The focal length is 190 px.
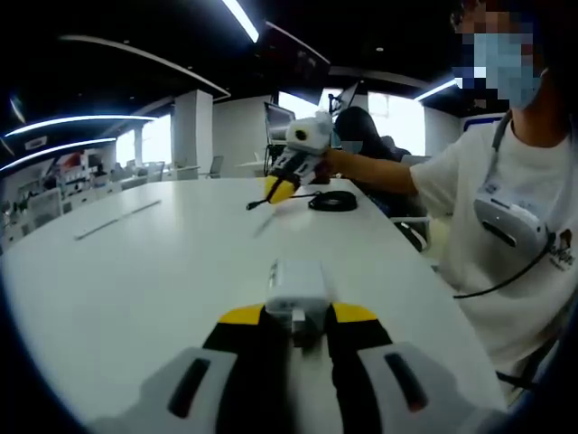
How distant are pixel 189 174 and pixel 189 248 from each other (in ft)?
13.319

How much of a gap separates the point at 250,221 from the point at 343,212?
16.7 cm

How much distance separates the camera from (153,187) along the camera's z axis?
2.510 feet

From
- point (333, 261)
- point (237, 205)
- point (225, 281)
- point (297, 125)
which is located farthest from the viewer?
point (237, 205)

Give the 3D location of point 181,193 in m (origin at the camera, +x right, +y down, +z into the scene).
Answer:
(-0.384, -0.081, 0.569)

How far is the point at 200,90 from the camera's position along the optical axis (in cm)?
342.7

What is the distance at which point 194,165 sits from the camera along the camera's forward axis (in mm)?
3736

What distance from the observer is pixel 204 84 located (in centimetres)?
330.4

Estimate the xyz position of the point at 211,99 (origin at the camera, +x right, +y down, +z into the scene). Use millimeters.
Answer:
(-2104, -3024, 3906)

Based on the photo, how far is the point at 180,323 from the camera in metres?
0.103

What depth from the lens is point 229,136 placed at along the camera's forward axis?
447.4 cm

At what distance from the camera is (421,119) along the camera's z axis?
3857 mm

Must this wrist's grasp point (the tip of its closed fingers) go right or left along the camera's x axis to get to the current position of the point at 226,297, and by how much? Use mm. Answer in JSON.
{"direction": "left", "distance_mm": 51}

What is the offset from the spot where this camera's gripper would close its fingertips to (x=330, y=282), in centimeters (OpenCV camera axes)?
(3.5, 0.6, 3.2)

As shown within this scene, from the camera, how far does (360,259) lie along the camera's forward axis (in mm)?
190

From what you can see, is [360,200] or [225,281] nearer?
[225,281]

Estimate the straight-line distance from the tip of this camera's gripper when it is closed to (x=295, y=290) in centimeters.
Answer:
1.9

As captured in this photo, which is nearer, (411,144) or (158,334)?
(158,334)

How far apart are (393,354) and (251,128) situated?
5.017 m

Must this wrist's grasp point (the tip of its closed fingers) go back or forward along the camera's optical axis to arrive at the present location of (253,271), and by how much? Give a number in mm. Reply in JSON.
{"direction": "forward", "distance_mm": 49}

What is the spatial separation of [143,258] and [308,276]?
20.6 centimetres

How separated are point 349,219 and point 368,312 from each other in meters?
0.233

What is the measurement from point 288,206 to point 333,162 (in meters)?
0.139

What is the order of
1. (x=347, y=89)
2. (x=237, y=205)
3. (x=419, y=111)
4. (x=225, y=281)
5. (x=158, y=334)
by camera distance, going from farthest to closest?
(x=419, y=111), (x=347, y=89), (x=237, y=205), (x=225, y=281), (x=158, y=334)

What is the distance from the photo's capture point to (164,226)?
0.280m

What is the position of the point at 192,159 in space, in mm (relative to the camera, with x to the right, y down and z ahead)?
(-2255, -1297, 3713)

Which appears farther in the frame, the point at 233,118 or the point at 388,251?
the point at 233,118
